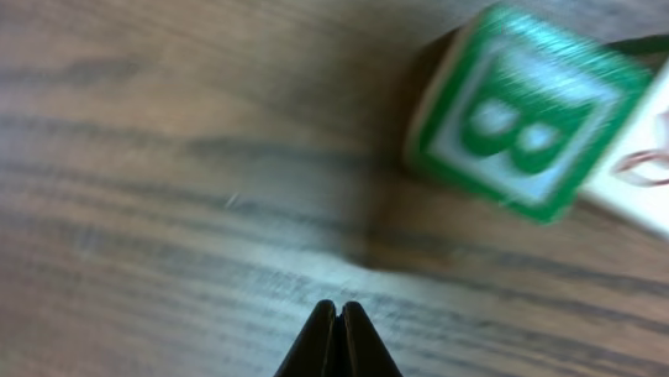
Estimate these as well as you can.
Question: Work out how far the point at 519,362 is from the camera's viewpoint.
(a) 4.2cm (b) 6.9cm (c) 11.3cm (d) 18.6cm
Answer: (c)

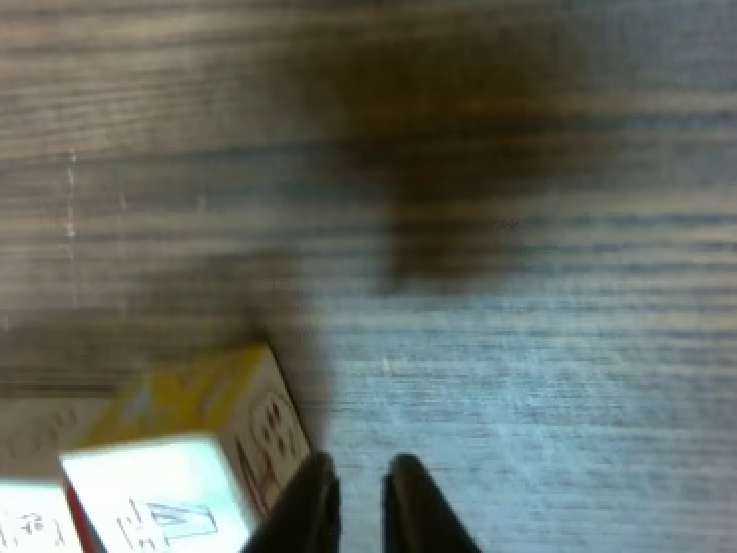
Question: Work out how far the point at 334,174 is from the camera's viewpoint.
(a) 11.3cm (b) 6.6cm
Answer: (a)

